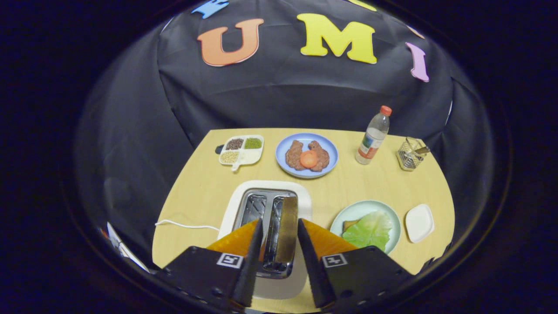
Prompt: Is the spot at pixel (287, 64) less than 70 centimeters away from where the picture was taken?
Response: Yes.

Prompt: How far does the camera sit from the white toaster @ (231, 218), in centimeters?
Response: Somewhere near 16.7 centimeters.

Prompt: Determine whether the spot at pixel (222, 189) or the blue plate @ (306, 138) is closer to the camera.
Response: It looks like the spot at pixel (222, 189) is nearer.

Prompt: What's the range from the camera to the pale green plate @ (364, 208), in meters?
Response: Maybe 0.303 meters.

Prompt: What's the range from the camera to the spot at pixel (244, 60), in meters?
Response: It's 0.432 meters away.

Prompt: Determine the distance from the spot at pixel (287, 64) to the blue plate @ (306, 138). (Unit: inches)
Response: Straight line: 15.1 inches.

